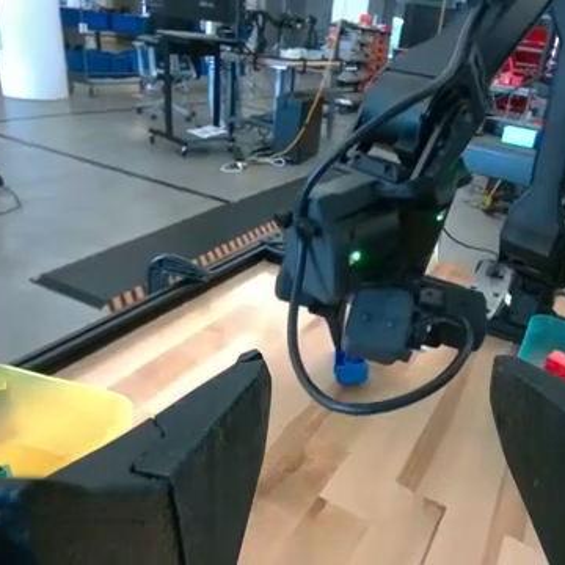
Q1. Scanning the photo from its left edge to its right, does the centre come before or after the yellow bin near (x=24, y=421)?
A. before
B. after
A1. B

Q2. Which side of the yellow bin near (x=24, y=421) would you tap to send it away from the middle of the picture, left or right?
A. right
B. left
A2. A

